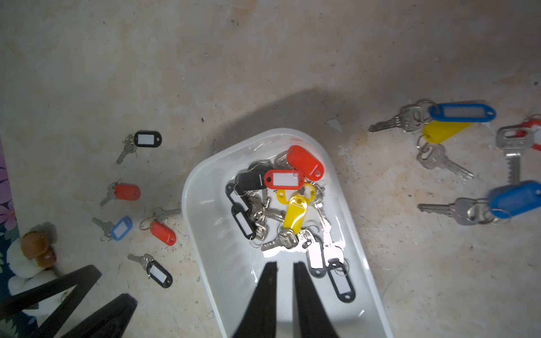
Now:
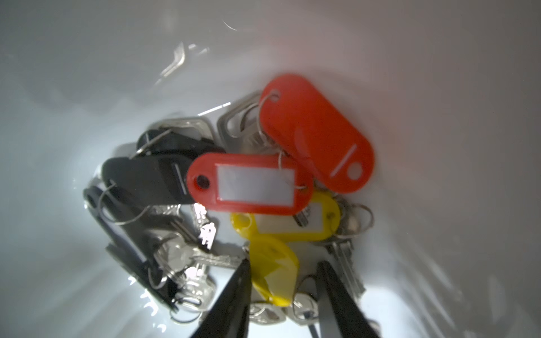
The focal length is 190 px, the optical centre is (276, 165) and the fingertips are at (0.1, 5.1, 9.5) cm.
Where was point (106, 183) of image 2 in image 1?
[236, 181]
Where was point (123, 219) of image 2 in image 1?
[240, 194]
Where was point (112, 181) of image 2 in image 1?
[237, 181]
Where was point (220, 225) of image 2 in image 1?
[272, 199]
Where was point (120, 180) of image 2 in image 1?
[241, 180]
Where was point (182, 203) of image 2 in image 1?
[260, 189]
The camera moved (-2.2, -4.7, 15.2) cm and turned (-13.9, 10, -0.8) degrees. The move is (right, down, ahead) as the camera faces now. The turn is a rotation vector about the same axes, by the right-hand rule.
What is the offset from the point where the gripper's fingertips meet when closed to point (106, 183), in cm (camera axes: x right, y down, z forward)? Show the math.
Match in image 1: (236, 181)
Lens distortion: small
Corrected for the turn = (236, 181) rotated by (13.9, -10, 0.8) degrees = (199, 133)
Parallax in x = 199 − 106 = 93 px
Pixels from centre = 199 − 276 = -77 px
Depth = (focal length × move right − pixels from centre × move ahead) / parallax = (190 × (-2.2) − (-77) × 15.2) / 93 = (-418 − (-1170.4)) / 93 = 752.4 / 93 = 8.1 cm
Right of the camera = (x − centre x) × depth / focal length = (106 − 276) × 8.1 / 190 = -7.2 cm
Down from the camera = (y − centre y) × depth / focal length = (183 − 165) × 8.1 / 190 = 0.8 cm
From the fingertips = (right, down, depth) − fingertips = (-7.2, 0.8, 8.1) − (0.1, 5.1, 9.5) = (-7.3, -4.3, -1.4) cm
Is that point where the fingertips would close? no
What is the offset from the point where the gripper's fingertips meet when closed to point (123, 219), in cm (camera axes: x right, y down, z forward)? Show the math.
Match in image 1: (240, 194)
Lens distortion: small
Corrected for the turn = (240, 194) rotated by (13.9, -10, 0.8) degrees = (204, 147)
Parallax in x = 204 − 123 = 81 px
Pixels from centre = 204 − 276 = -72 px
Depth = (focal length × move right − pixels from centre × move ahead) / parallax = (190 × (-2.2) − (-72) × 15.2) / 81 = (-418 − (-1094.4)) / 81 = 676.4 / 81 = 8.4 cm
Right of the camera ≈ -6.8 cm
Down from the camera ≈ 2.2 cm
From the fingertips = (right, down, depth) − fingertips = (-6.8, 2.2, 8.4) − (0.1, 5.1, 9.5) = (-6.9, -2.9, -1.1) cm
Is that point where the fingertips would close? no
